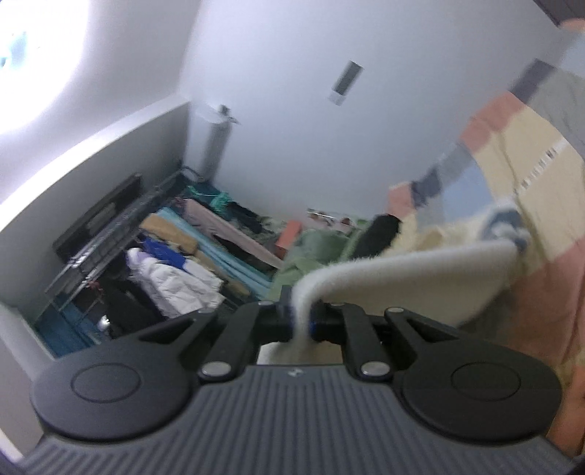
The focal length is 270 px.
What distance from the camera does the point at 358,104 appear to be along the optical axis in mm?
1687

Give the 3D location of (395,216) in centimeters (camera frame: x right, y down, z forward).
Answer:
(34.4, -2.7, 92.7)

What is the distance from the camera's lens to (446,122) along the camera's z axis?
4.903ft

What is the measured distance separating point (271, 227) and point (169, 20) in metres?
2.017

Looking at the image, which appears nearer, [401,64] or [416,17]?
[416,17]

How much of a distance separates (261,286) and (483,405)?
1952 millimetres

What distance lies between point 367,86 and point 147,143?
180.1 centimetres

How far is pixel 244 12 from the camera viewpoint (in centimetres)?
150.3

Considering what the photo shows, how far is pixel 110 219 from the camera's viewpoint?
6.329 feet

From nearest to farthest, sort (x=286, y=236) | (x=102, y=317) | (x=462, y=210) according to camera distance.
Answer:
(x=462, y=210)
(x=102, y=317)
(x=286, y=236)

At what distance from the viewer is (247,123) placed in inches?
84.09

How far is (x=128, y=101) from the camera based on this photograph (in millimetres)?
1698

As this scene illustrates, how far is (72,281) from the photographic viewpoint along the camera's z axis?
57.84 inches

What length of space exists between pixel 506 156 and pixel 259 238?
78.55 inches

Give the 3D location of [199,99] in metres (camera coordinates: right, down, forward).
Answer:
(-0.884, -1.111, 2.148)

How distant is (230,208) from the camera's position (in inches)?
86.51

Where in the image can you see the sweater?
(421, 270)

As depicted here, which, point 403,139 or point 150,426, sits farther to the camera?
point 403,139
